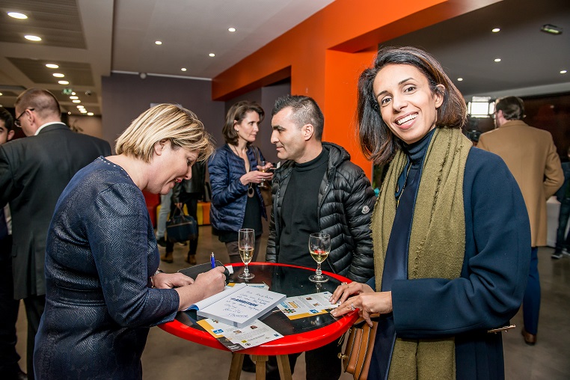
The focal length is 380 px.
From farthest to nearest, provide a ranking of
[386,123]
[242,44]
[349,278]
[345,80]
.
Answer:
[242,44], [345,80], [349,278], [386,123]

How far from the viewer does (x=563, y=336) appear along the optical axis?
3270 millimetres

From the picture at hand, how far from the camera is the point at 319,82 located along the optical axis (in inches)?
186

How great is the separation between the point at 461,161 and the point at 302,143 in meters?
1.17

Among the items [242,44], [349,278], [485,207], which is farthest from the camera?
[242,44]

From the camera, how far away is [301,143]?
2152mm

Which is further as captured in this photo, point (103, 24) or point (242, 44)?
point (242, 44)

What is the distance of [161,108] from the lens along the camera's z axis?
133 cm

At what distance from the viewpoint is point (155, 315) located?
1.17 metres

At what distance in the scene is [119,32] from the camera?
5816mm

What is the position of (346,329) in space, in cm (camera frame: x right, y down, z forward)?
(21, 47, 129)

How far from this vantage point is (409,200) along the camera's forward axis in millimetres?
1237

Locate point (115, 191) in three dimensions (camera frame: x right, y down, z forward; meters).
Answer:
(-0.49, 0.01, 1.11)

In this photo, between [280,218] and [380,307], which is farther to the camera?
[280,218]

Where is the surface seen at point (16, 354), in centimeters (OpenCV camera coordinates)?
(-174, 107, 249)

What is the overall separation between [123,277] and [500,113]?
3.38 meters

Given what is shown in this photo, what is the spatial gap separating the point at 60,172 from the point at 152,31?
411cm

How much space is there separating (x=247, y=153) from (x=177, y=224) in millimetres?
1774

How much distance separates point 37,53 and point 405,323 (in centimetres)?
783

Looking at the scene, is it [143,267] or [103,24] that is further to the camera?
[103,24]

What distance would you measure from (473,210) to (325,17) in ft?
13.7

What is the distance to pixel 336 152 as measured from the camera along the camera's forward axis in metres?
2.12

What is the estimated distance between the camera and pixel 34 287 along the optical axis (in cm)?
231
